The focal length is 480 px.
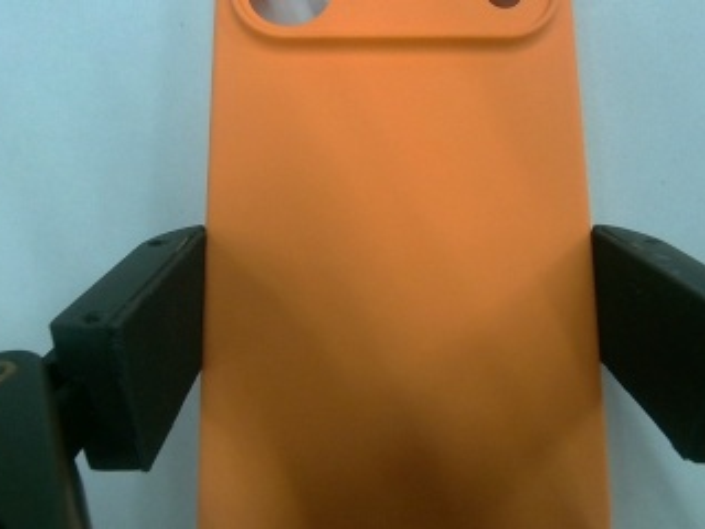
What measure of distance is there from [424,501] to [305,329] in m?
0.04

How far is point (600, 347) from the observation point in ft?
0.29

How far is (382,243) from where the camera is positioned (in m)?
0.09

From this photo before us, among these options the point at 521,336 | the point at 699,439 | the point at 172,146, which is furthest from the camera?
the point at 172,146

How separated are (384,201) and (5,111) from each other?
0.09 m

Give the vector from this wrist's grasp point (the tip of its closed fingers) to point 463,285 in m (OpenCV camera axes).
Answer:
(0.009, -0.003, -0.025)

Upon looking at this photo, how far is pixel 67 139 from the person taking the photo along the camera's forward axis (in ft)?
0.35

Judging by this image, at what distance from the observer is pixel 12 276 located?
0.10 m

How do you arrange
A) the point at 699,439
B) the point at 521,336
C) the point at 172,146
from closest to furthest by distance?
the point at 699,439 → the point at 521,336 → the point at 172,146

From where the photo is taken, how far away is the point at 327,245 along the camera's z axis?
88mm

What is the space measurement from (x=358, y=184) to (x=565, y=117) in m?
0.04

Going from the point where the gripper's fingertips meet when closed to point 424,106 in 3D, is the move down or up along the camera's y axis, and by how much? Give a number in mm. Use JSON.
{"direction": "up", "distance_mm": 36}

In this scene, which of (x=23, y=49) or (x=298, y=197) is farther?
(x=23, y=49)

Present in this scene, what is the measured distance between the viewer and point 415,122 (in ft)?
0.30

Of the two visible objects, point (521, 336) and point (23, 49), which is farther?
point (23, 49)

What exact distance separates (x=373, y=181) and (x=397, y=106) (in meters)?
0.01

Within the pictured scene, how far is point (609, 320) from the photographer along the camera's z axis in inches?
3.32

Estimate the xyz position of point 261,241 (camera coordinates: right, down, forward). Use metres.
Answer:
(-0.017, -0.004, 0.088)

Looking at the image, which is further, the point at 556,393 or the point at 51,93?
the point at 51,93

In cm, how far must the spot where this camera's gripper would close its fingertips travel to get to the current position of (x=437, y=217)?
2.8

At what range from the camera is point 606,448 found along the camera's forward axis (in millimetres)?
84

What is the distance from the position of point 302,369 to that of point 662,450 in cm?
7.5

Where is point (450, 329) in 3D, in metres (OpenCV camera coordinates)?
(0.018, 0.012, 0.086)

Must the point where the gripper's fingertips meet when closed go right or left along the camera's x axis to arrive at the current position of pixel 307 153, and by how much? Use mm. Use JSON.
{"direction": "left", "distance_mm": 20}

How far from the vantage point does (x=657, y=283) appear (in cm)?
7.2

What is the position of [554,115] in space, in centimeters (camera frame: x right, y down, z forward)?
(3.8, -2.8, 9.0)

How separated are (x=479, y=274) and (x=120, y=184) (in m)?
0.08
